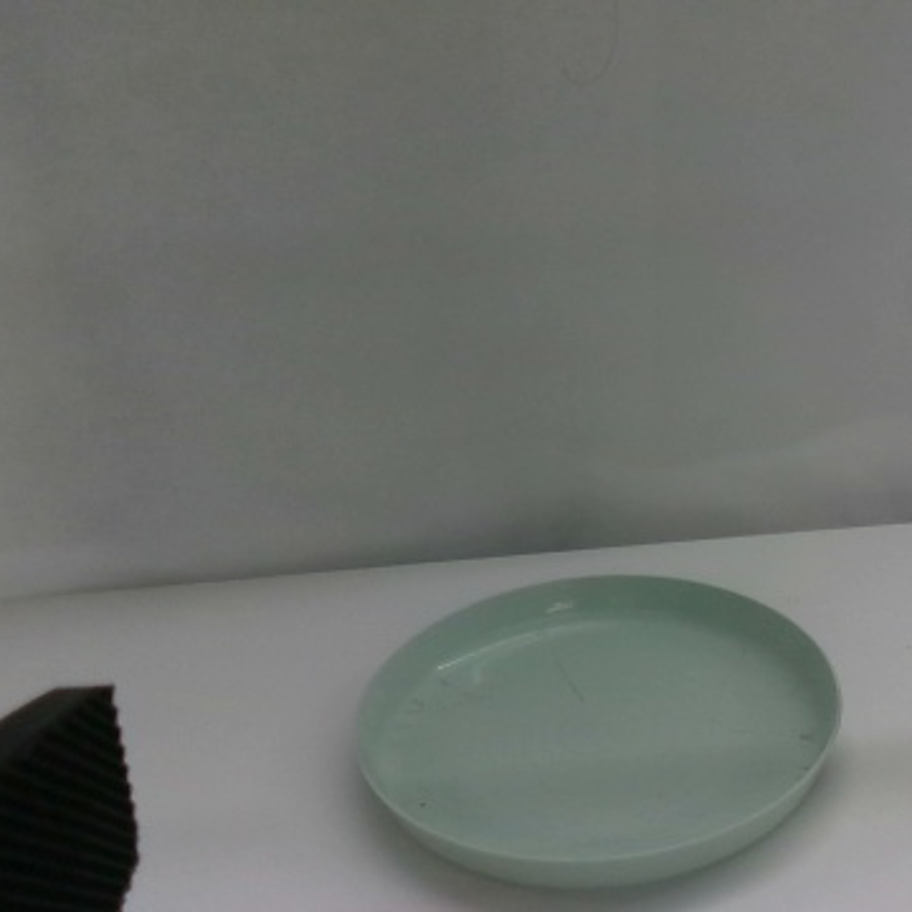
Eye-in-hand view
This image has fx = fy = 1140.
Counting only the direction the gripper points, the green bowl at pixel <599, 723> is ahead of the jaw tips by 28.7 cm.
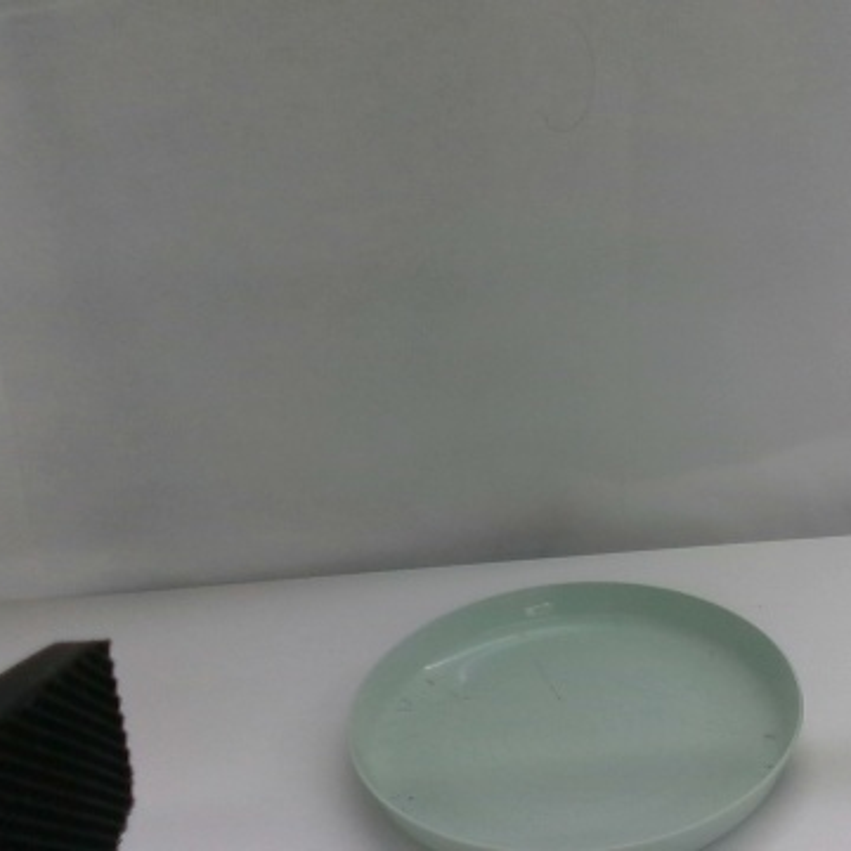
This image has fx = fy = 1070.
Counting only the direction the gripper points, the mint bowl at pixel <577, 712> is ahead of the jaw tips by 28.6 cm.
